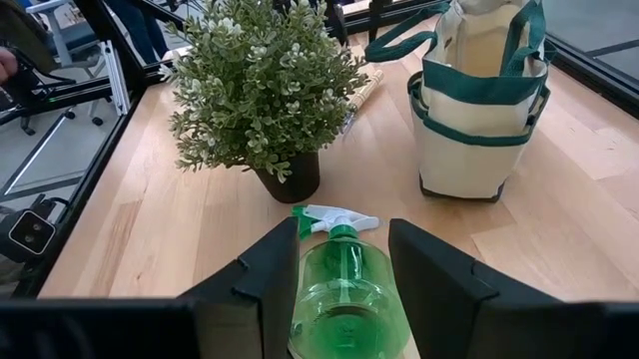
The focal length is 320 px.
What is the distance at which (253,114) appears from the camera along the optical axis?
0.806 feet

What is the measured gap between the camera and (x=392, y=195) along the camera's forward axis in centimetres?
35.9

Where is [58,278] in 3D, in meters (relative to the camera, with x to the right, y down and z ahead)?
(-0.298, 0.115, 0.369)

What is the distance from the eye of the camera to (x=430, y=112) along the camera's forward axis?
10.71 inches

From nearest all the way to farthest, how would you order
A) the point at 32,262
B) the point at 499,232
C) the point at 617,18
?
the point at 499,232
the point at 32,262
the point at 617,18

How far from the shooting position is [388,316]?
0.203m

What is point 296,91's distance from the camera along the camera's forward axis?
0.245 metres

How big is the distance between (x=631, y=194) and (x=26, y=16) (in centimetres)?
254.0

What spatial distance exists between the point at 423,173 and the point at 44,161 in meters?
2.671

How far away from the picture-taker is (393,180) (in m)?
0.374

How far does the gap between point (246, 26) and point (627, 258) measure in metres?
0.359

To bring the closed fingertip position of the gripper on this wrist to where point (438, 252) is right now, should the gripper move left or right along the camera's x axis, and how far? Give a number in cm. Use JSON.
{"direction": "right", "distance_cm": 1.9}

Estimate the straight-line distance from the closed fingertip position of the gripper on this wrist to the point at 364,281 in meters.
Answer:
0.109

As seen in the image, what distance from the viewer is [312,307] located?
0.681 feet

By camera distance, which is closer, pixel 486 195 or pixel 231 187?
pixel 486 195

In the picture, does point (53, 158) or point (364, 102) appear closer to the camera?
point (364, 102)

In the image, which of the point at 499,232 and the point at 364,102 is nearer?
the point at 499,232

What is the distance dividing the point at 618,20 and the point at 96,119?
3.652 meters

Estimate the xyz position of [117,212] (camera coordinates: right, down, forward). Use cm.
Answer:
(-26.7, 4.5, 42.9)

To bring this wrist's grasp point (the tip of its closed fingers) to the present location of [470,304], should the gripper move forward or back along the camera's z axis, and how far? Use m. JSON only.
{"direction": "back", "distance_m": 0.050}

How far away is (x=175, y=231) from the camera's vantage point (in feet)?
1.264

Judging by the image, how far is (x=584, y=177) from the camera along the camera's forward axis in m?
0.326

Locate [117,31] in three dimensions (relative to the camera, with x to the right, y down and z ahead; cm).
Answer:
(-39.4, -29.1, 63.1)

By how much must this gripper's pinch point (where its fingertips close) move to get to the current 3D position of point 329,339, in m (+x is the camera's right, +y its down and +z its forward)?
(-0.002, 0.087, 0.104)

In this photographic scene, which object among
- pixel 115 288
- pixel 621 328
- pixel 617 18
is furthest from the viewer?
pixel 617 18

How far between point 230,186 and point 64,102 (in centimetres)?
55.9

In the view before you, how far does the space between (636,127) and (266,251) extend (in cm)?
46.7
